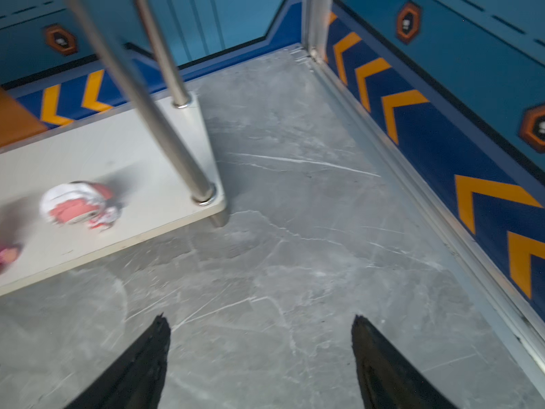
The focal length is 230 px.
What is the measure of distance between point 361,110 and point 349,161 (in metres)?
0.16

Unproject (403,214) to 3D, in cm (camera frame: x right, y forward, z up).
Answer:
(16.7, 30.4, -1.1)

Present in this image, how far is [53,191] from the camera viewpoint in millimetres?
196

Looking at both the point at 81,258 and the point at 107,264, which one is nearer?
the point at 81,258

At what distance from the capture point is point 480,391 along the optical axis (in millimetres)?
226

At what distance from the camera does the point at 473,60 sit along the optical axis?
0.26 m

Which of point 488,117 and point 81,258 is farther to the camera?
point 488,117

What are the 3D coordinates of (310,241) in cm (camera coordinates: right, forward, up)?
(4.7, 29.5, -4.3)

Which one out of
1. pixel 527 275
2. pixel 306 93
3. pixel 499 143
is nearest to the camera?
pixel 499 143

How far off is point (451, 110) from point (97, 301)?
1.621 feet

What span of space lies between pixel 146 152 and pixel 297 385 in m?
0.30

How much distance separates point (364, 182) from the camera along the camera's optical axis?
0.33 meters

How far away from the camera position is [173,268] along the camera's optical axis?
0.29 meters

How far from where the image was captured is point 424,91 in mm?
321

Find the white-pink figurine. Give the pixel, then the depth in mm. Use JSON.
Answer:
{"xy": [81, 207], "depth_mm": 206}

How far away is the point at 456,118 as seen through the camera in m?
0.29

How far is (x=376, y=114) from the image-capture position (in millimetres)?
426

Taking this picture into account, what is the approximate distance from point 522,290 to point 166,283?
430mm
